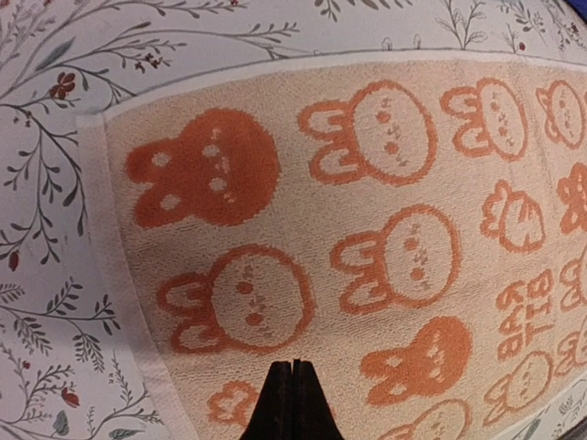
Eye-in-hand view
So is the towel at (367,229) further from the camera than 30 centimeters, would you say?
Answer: Nope.
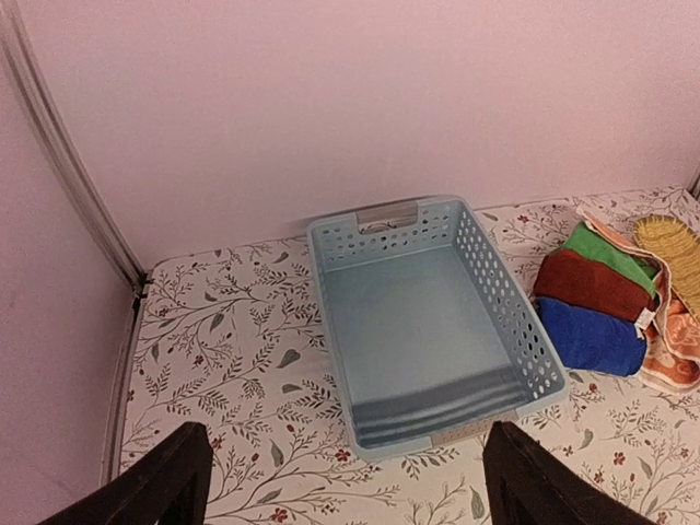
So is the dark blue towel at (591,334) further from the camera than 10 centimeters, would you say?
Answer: Yep.
